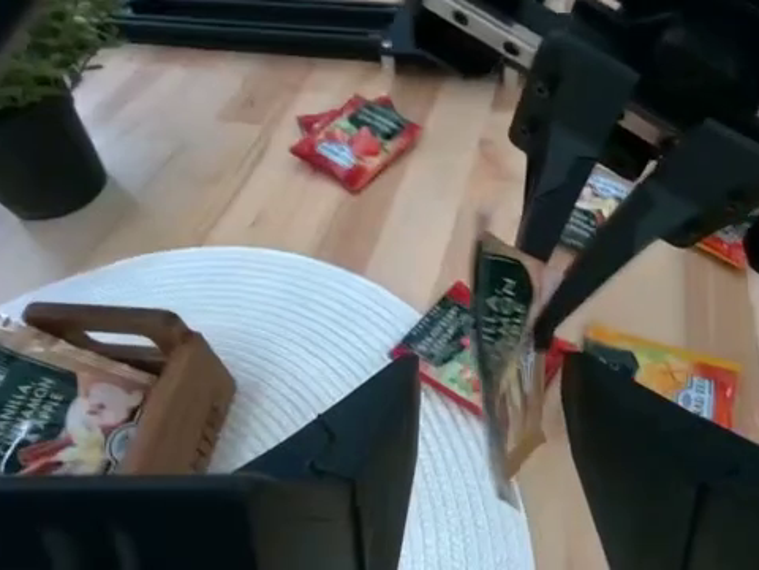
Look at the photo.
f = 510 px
Q: After going 3.9 centimetres forward, am I still short of the brown wooden box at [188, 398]?
A) No
B) Yes
A: B
Q: In the wrist camera image, what side-to-side and up-down translation aligns the tool tip with the brown wooden box?
A) left: 12.4 centimetres, then up: 6.5 centimetres
B) right: 12.4 centimetres, then up: 6.5 centimetres
C) left: 12.4 centimetres, then down: 6.5 centimetres
D) right: 12.4 centimetres, then down: 6.5 centimetres
A: C
Q: How far ahead along the tool axis is the red tea sachet at [354, 143] from the TCP?
A) 48.4 centimetres
B) 29.2 centimetres
A: B
Q: State the lateral offset of the red tea sachet at [354, 143] with respect to the gripper tips.
A) left: 8.0 centimetres
B) right: 8.0 centimetres
A: A
